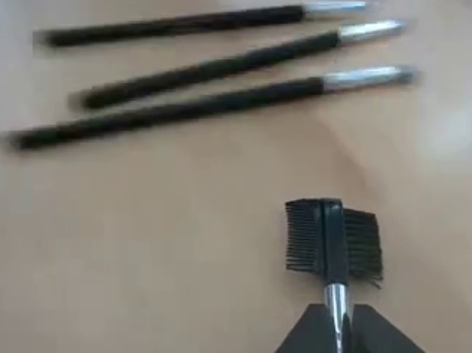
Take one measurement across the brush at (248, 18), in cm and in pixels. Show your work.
Actual size ~ 14.0 cm
Edge pixels: (36, 40), (370, 6)
Apparent size = sqrt((370 - 36)**2 + (40 - 6)**2) = 336 px
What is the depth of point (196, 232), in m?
0.13
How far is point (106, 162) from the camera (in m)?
0.14
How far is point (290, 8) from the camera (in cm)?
20.2
